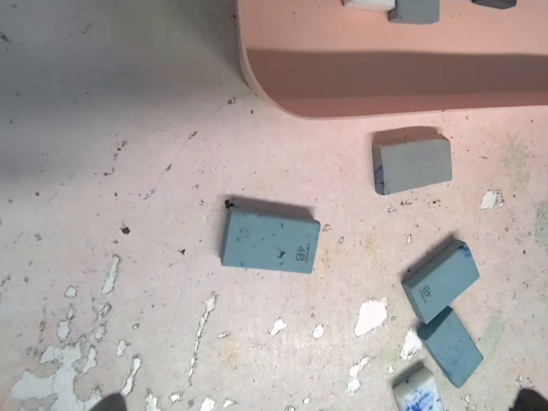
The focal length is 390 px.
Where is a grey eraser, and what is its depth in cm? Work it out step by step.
Position in the image: (414, 161)
Edges: (409, 142), (415, 187)
Size in the image = √((415 − 409)² + (187 − 142)²) = 45 px
Real size ≈ 2.3 cm
Distance = focal length × real size ÷ size in the image = 390 × 2.3 ÷ 45 = 19.9 cm
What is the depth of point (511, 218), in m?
0.25
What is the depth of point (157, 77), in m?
0.16
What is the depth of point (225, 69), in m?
0.17
